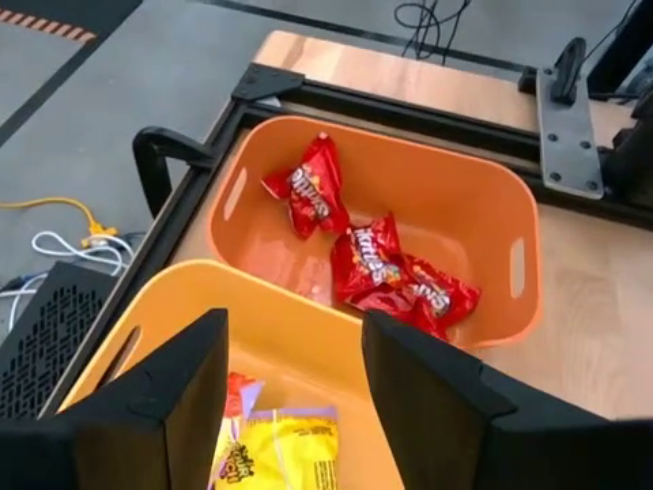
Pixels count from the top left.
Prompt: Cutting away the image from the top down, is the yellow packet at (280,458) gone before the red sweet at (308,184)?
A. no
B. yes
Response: A

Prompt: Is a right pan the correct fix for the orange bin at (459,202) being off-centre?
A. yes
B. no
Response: A

